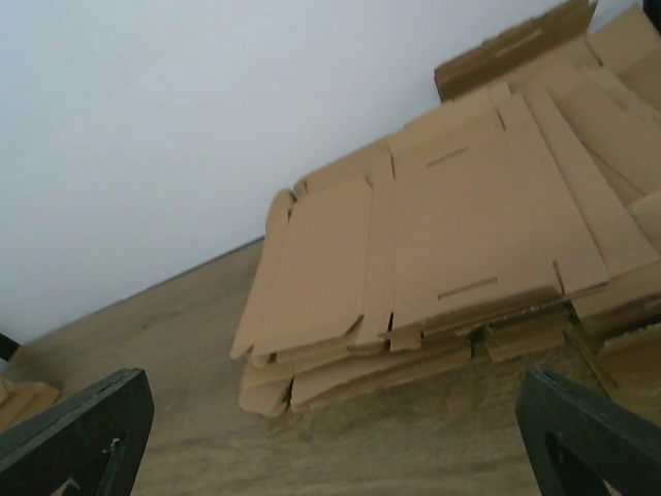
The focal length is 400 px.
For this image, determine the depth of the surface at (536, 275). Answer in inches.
About 11.4 inches.
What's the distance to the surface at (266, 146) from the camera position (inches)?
22.3 inches or so.
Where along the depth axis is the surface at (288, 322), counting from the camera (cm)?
It's about 41.9 centimetres away.
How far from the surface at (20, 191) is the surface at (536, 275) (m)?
Around 0.695 metres.
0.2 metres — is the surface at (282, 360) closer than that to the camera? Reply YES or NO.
NO.
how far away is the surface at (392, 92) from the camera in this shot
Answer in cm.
Maybe 52.1 centimetres.
